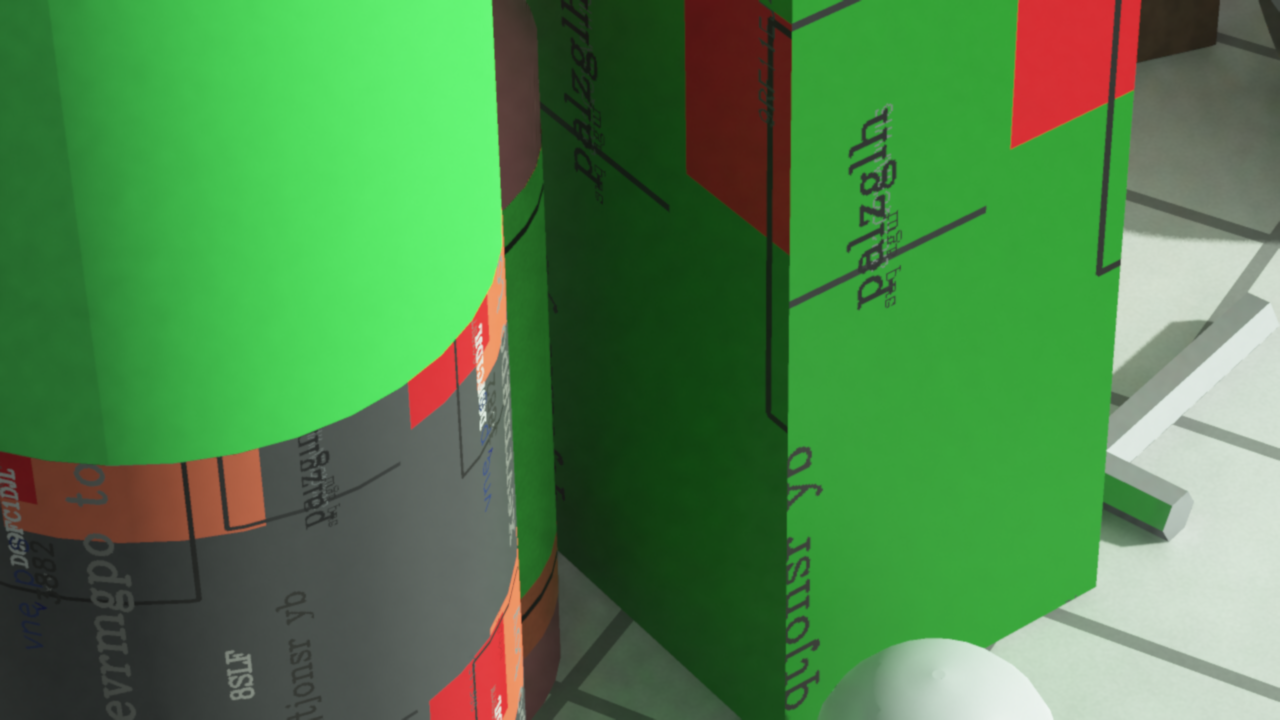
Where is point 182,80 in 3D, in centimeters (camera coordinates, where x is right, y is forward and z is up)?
(-5.1, 45.9, 3.1)

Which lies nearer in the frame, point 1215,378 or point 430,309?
point 430,309

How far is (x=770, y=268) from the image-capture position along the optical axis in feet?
1.998

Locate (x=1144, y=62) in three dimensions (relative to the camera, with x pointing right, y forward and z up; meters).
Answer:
(0.101, 0.819, 0.059)

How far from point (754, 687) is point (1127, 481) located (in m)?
0.084

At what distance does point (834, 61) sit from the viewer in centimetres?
58.6

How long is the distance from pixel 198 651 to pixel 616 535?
0.182 metres

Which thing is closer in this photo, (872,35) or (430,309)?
(430,309)

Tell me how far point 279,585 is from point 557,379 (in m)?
0.177

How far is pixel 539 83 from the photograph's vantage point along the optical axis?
0.646 m

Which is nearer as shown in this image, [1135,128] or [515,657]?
[515,657]

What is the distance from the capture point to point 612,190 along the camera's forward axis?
640mm

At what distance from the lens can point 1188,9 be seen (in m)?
0.814

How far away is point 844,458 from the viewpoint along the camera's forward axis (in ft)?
2.089

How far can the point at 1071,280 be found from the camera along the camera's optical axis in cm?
64.9

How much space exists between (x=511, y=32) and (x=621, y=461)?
98mm

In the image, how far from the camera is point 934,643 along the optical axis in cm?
63.7
